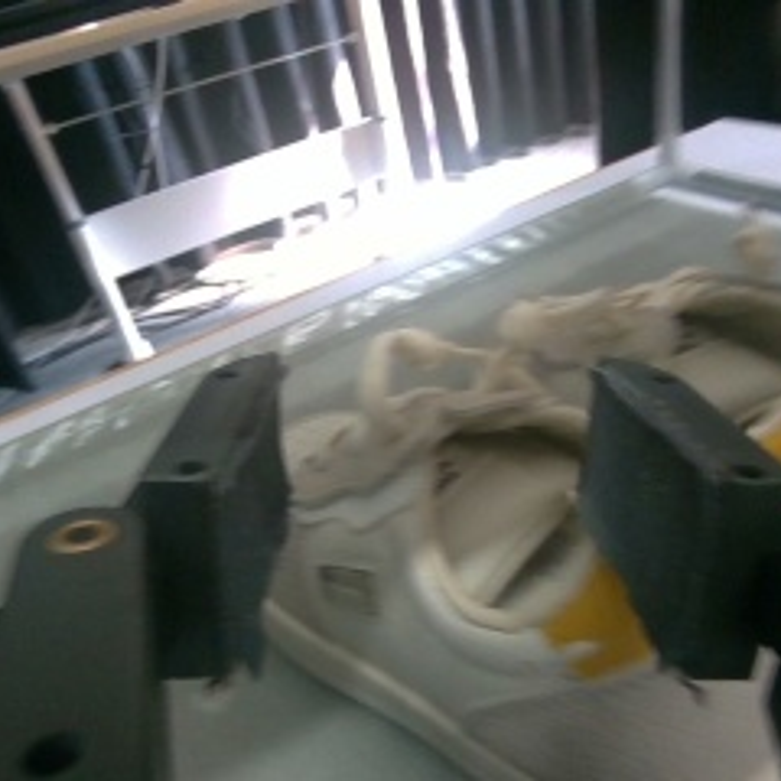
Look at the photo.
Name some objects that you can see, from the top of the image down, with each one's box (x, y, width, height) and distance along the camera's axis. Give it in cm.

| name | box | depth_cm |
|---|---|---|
| black curtain | [381, 0, 215, 179] | 221.4 |
| white and yellow shoe | [267, 332, 511, 449] | 13.9 |

